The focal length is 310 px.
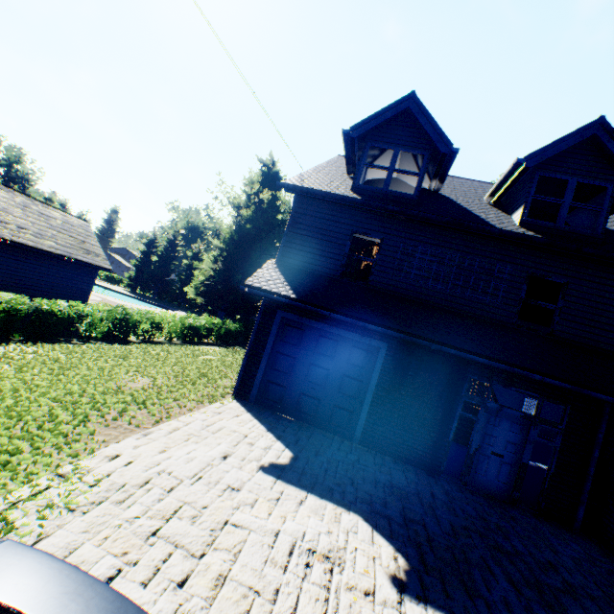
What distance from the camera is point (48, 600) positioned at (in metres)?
1.77

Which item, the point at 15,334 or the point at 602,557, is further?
the point at 15,334

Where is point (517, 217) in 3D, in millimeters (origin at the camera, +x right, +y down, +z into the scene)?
(6195, -2639, 9031)

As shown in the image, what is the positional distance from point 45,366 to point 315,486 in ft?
27.4

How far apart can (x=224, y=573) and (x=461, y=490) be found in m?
6.76

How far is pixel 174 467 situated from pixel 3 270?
46.4 ft

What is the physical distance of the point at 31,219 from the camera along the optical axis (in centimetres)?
1456

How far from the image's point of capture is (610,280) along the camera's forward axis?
806 centimetres

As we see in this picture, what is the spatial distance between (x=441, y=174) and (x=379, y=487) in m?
9.32

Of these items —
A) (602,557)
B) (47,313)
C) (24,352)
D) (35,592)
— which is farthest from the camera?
(47,313)

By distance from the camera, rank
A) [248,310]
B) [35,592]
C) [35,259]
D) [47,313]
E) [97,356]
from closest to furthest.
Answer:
[35,592] → [97,356] → [47,313] → [35,259] → [248,310]

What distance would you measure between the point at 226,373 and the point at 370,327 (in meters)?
6.41

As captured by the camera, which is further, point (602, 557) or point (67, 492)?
point (602, 557)

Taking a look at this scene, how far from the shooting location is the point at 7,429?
497 cm

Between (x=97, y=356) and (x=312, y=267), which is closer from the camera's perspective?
(x=312, y=267)

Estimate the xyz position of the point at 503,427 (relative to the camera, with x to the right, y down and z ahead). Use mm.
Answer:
(5257, 3226, 8227)

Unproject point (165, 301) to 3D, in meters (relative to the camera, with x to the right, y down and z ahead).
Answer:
(-26.09, -0.97, 56.59)

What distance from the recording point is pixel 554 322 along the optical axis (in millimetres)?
8211

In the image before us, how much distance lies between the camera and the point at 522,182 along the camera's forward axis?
952cm

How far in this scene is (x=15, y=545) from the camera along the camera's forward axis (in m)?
2.05

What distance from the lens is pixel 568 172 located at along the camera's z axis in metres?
8.75

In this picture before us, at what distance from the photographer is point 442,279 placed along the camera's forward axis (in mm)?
8867

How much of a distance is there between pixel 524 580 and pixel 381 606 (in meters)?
3.01
